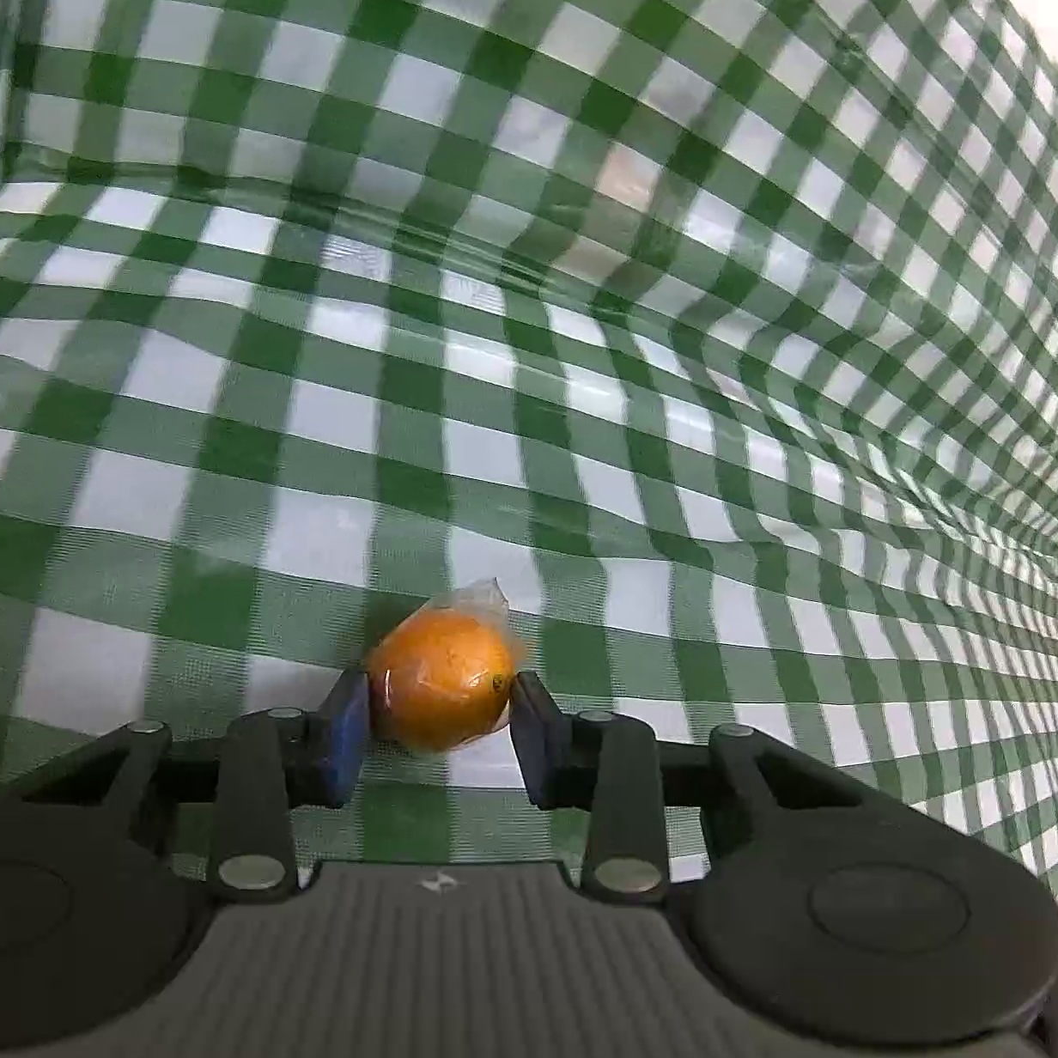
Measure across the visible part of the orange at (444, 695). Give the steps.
True span ≈ 3.5 cm
Edges: (431, 608), (452, 746)
Apparent span = √((452 − 431)² + (746 − 608)²) = 140 px
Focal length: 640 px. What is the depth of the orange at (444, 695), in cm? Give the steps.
Distance from the camera = focal length × true span / apparent span = 640 × 3.5 / 140 = 16.0 cm
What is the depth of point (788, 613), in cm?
27.6
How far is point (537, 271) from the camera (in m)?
0.336
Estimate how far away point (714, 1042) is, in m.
0.035
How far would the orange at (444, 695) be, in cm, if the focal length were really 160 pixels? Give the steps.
Distance from the camera = focal length × true span / apparent span = 160 × 3.5 / 140 = 4.0 cm
